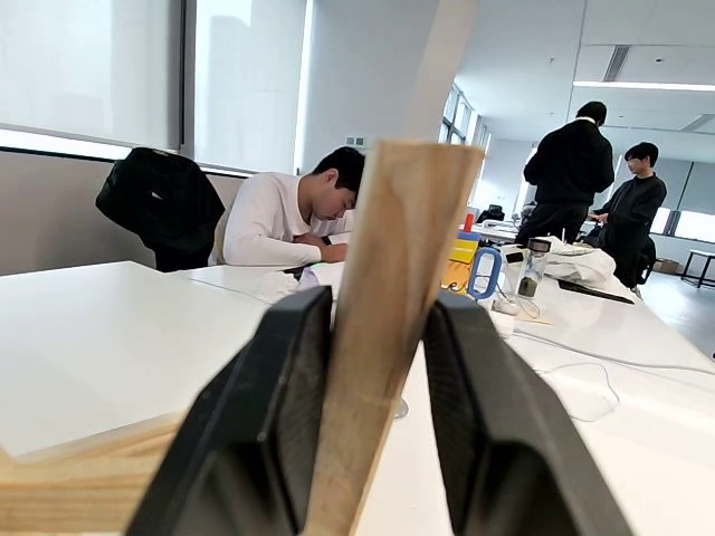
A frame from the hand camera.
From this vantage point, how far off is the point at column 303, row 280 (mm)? 696mm
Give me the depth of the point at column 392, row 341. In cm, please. 8cm
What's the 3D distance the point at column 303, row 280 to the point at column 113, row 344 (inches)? 14in
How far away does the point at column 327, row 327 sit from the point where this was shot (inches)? 3in
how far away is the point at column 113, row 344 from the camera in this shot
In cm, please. 39cm
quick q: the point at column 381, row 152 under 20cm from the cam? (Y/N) Y
